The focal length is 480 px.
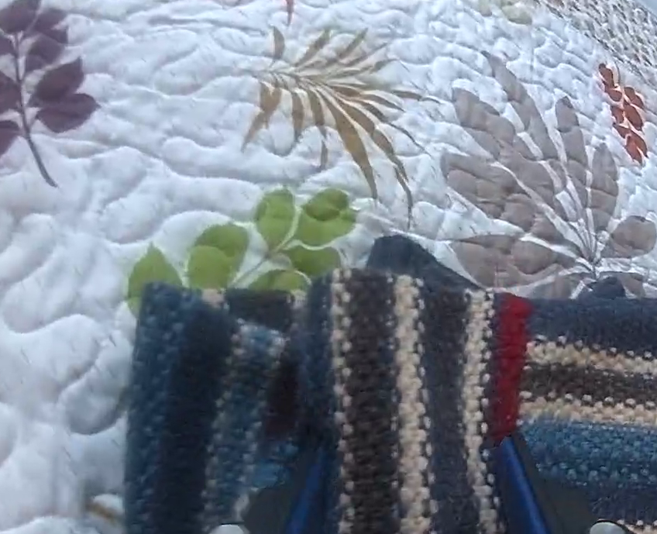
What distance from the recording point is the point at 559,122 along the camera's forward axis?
10.00 inches

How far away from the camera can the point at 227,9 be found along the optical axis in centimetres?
19.5

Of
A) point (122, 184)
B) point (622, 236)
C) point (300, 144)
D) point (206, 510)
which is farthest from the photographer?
point (622, 236)

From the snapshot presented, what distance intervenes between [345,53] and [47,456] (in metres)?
0.202

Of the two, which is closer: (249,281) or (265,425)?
(265,425)

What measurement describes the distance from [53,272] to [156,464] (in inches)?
2.78

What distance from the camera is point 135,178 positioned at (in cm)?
15.8

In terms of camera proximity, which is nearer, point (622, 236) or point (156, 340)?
point (156, 340)

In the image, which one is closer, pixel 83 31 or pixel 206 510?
pixel 206 510

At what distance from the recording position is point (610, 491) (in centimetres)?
11.1

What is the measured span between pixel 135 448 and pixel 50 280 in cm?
6.2

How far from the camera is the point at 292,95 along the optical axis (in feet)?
0.629

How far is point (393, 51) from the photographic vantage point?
8.77 inches

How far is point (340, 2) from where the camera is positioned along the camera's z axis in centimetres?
22.2

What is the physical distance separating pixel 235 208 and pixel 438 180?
0.295ft

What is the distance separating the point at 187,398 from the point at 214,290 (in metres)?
0.039

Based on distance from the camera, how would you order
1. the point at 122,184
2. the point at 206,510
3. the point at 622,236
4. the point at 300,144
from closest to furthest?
the point at 206,510 → the point at 122,184 → the point at 300,144 → the point at 622,236

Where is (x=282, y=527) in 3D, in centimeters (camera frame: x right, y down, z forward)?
(-1.0, 4.7, 7.9)

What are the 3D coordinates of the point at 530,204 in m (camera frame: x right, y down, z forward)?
(0.098, -0.033, 0.219)

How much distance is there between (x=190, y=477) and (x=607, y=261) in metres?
0.227

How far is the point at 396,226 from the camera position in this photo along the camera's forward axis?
18.8 centimetres

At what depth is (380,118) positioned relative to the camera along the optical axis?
8.03 inches

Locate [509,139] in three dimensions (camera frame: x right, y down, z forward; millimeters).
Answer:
(92, -69, 231)
